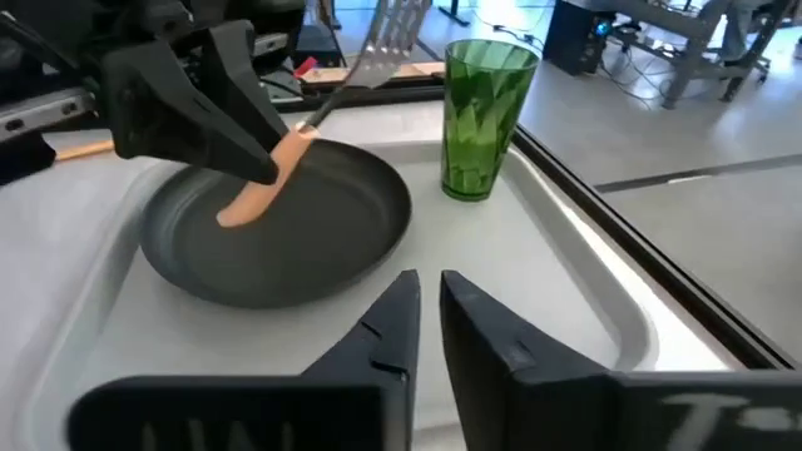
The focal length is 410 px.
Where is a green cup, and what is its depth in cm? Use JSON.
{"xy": [485, 69], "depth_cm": 37.1}
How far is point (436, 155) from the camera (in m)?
0.536
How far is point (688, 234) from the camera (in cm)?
177.3
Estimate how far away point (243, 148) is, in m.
0.179
